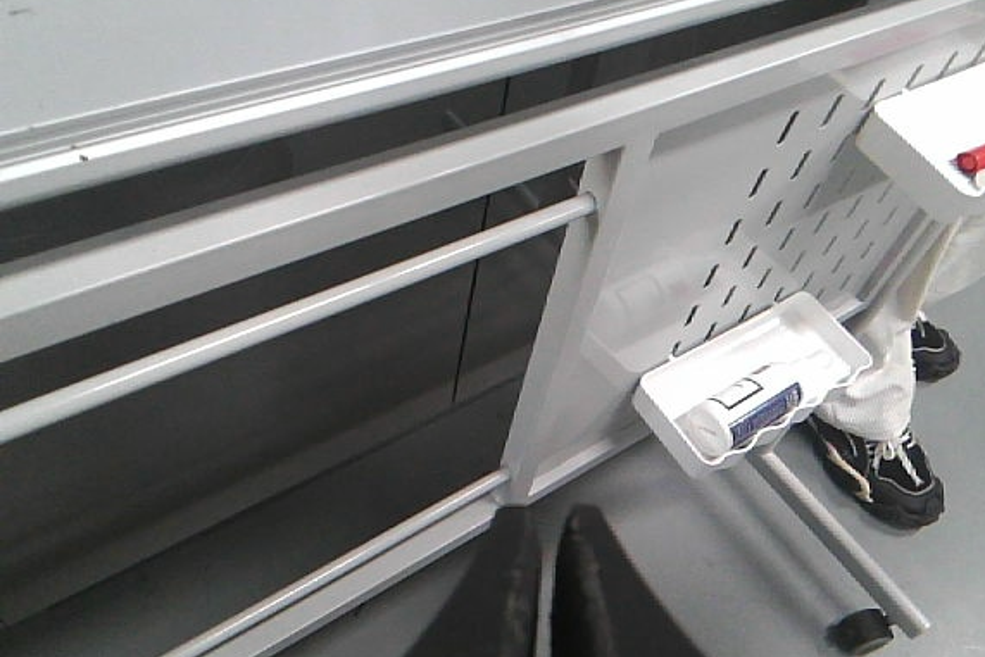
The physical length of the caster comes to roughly 7.7 centimeters.
